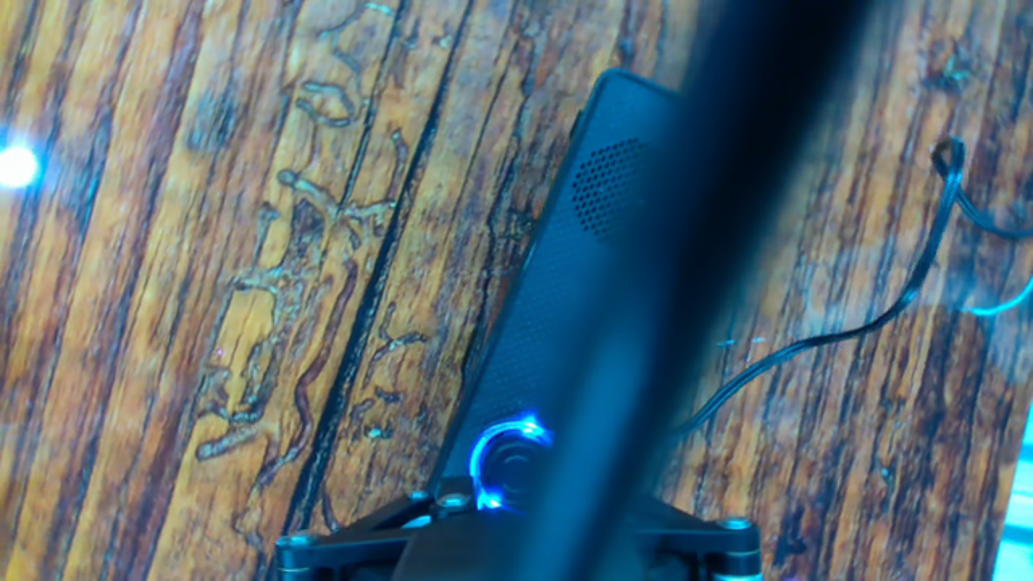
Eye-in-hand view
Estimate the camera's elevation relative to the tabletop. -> approx. 33.6 centimetres
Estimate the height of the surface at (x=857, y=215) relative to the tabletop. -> approx. 0.0 centimetres
